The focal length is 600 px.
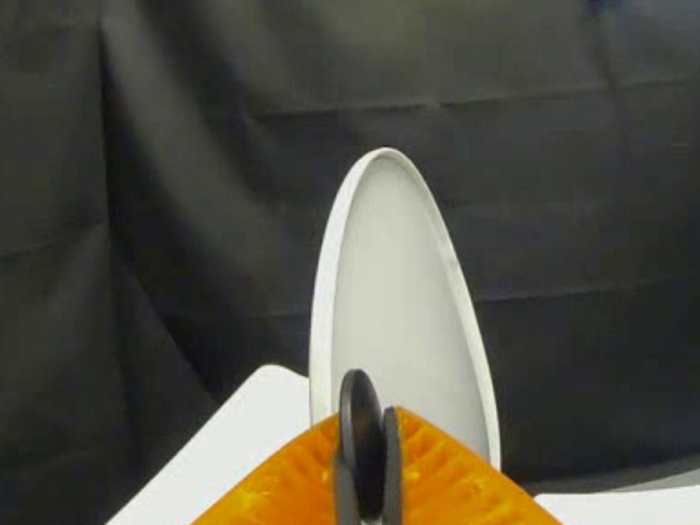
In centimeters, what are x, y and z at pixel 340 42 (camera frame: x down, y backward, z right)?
(-43.1, -95.8, -1.9)

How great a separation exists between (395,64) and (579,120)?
0.338 m

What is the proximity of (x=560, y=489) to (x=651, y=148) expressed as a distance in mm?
827

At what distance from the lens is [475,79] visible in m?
0.946

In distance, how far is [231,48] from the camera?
3.145ft

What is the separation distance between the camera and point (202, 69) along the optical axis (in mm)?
981

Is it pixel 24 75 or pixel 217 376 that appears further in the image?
pixel 217 376

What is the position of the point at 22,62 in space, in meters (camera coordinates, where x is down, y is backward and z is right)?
(-0.344, -0.810, -0.539)

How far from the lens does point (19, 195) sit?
0.838 metres

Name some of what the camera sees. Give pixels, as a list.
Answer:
- toilet lid (404, 291)

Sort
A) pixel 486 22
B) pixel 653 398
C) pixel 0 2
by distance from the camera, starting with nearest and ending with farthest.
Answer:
1. pixel 0 2
2. pixel 486 22
3. pixel 653 398

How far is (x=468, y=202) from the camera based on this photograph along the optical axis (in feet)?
3.274

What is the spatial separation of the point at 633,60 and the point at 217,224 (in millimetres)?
806

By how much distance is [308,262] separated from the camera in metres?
1.064

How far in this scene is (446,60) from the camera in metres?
0.945

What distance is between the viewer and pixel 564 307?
3.357 ft

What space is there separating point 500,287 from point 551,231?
0.472ft
